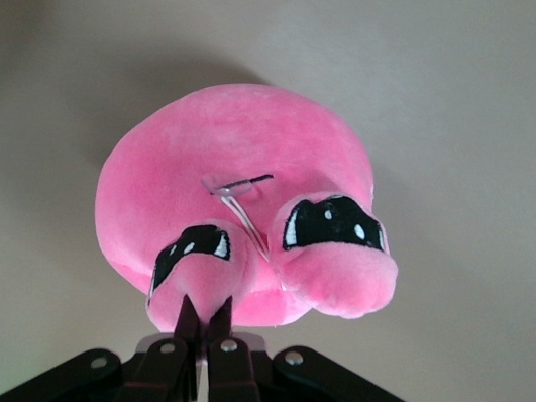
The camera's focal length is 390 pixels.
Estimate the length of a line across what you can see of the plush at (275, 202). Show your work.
True size ≈ 19.2 cm
Edges: (96, 219), (372, 193)
Size in pixels = √((372 - 96)² + (219 - 193)²) = 277 px
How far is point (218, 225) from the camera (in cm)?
17.8
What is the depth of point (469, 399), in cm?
51.1
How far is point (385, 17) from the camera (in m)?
0.387
